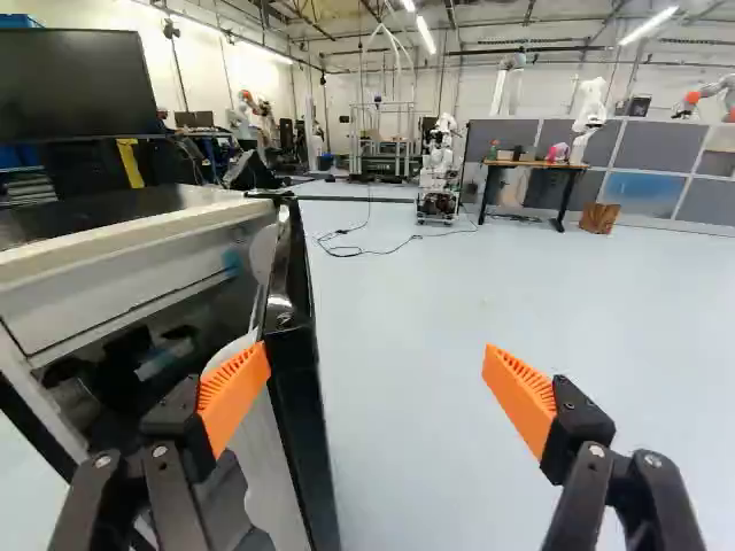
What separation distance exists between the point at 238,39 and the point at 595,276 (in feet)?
23.828

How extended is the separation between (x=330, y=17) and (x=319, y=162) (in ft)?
11.636

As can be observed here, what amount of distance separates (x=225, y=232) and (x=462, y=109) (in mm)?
9156

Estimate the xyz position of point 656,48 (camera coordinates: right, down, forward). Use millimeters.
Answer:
(6100, -5297, 5634)

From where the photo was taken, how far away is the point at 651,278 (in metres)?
2.190

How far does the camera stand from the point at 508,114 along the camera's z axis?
383.9 cm

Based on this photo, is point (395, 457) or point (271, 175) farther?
point (271, 175)

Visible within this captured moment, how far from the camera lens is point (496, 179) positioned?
366.0 cm

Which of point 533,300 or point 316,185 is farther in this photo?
point 316,185

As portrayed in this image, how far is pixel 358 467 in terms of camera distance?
84.8cm

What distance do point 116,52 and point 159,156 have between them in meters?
1.784

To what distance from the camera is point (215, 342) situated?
81.0 cm

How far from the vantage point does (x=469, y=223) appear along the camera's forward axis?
356.4 cm

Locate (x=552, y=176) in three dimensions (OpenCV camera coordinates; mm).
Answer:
(2184, -1413, 3419)

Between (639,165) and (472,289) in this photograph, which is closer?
(472,289)

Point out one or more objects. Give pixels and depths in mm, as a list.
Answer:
- white-walled fridge (126,282): 417 mm

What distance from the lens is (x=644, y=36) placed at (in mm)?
5592

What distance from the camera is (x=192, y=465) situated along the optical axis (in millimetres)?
106
